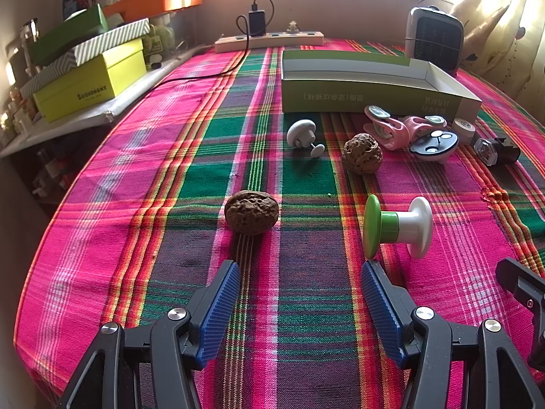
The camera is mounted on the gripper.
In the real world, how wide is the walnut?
Somewhere near 0.030 m.
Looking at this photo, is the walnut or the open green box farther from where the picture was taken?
The farther one is the open green box.
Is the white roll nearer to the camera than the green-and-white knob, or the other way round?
The green-and-white knob is closest.
